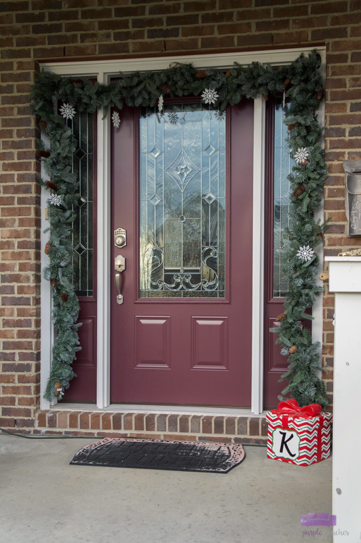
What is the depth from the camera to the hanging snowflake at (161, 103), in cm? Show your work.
Edge pixels: (161, 94), (160, 113)
Physical span parallel to the image plane ~ 12.4 cm
Apparent span = sqrt((161 - 160)**2 + (113 - 94)**2) = 19 px
Focal length ~ 510 px
Depth = focal length * physical span / apparent span = 510 * 12.4 / 19 = 332.8 cm
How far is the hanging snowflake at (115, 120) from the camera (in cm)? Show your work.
Edge pixels: (114, 110), (117, 128)
Physical span parallel to the image plane ~ 12.5 cm
Apparent span = sqrt((117 - 114)**2 + (128 - 110)**2) = 18 px
Depth = focal length * physical span / apparent span = 510 * 12.5 / 18 = 354.2 cm
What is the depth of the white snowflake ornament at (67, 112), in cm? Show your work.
Edge pixels: (67, 103), (67, 119)
Physical span parallel to the image plane ~ 11.2 cm
Apparent span = 119 - 103 = 16 px
Depth = focal length * physical span / apparent span = 510 * 11.2 / 16 = 357.0 cm
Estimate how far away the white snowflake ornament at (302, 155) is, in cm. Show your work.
Edge pixels: (302, 146), (302, 164)
Physical span parallel to the image plane ~ 11.2 cm
Apparent span = 164 - 146 = 18 px
Depth = focal length * physical span / apparent span = 510 * 11.2 / 18 = 317.3 cm
